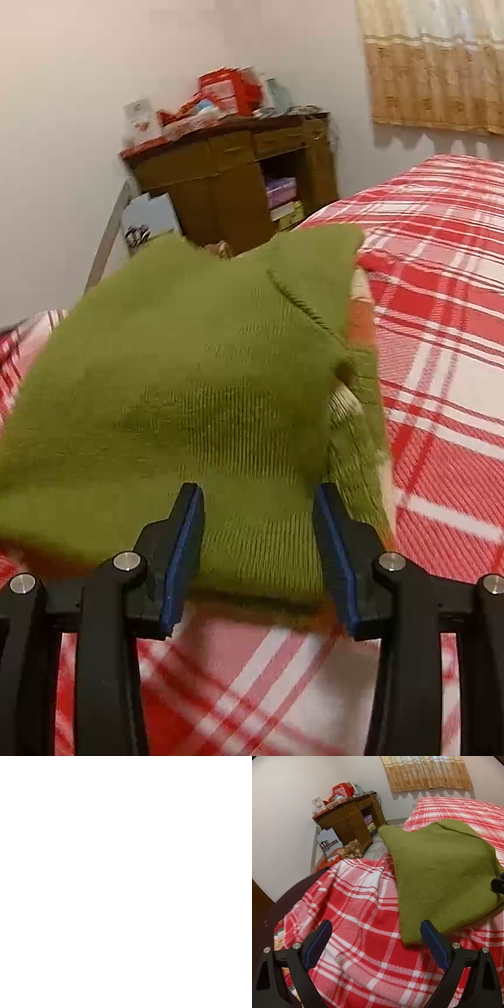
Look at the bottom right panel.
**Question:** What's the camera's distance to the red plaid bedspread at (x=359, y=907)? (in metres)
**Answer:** 0.175m.

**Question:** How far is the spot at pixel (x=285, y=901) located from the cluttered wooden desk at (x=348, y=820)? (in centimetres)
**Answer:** 132.9cm.

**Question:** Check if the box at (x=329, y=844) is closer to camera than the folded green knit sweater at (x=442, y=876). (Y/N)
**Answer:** N.

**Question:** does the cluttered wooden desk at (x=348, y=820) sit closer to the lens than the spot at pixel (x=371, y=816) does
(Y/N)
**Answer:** Y.

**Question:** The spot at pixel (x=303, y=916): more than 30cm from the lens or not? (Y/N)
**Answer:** N.

